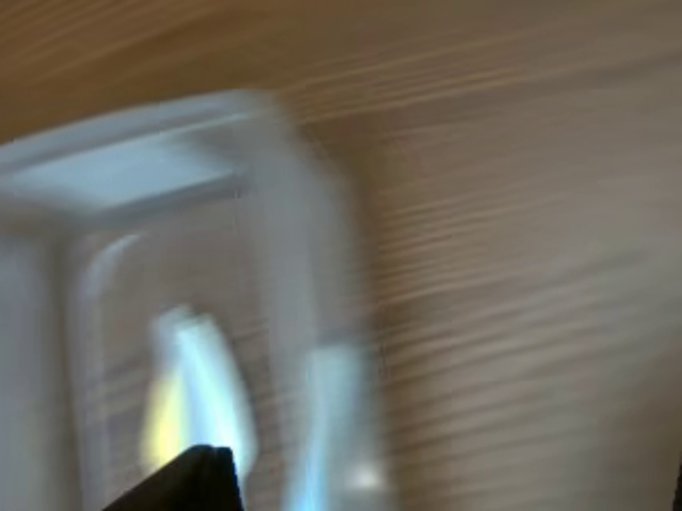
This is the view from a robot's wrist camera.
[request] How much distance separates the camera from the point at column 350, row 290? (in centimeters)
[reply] 37.3
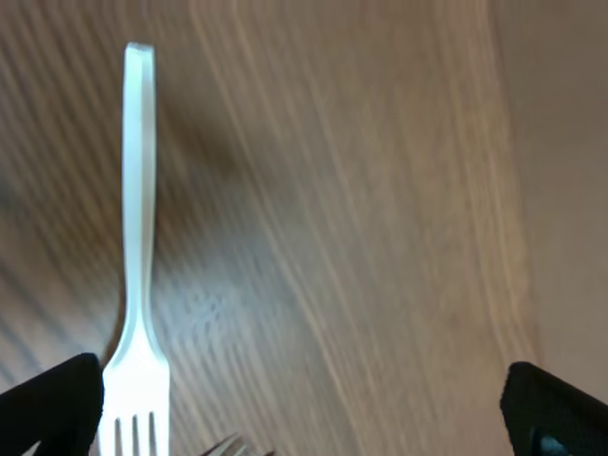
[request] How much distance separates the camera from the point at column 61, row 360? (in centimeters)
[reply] 15.0
